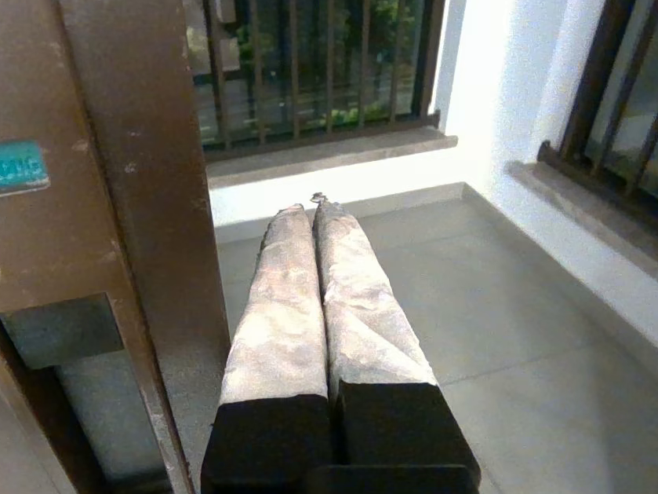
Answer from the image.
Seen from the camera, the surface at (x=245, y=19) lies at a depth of 1.7 metres.
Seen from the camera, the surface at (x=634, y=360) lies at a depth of 1.5 metres.
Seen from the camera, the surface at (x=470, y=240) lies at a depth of 1.9 metres.
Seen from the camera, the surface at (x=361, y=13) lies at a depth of 1.9 metres.
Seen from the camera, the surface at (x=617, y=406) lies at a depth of 1.4 metres.
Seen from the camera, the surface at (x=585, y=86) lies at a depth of 1.8 metres.
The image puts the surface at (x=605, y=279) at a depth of 1.6 metres.
